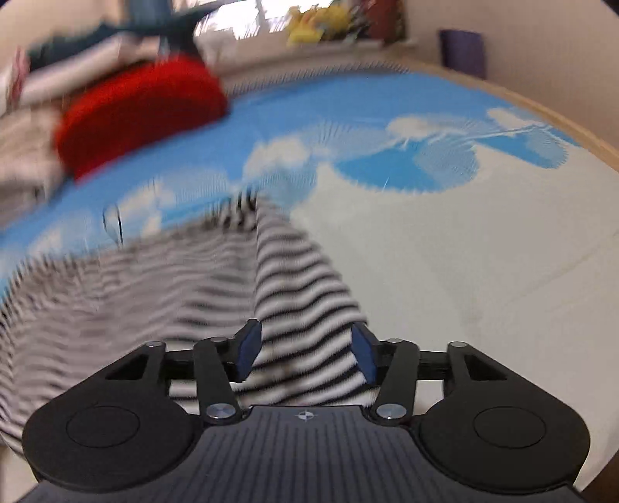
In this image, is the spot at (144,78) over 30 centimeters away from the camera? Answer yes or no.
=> yes
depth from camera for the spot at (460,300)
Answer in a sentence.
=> It's about 23.2 centimeters away.
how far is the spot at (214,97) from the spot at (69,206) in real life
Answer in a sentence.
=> I'd say 54.1 centimeters.
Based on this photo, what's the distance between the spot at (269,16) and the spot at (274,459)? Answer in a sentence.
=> My estimate is 192.0 centimeters.
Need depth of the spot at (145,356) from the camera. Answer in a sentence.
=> I'd say 7.8 centimeters.
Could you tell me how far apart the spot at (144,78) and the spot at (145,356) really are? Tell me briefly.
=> Best guess: 87.9 centimeters.
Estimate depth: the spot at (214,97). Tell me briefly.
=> About 72.6 centimeters.
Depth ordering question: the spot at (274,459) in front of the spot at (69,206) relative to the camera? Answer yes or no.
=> yes
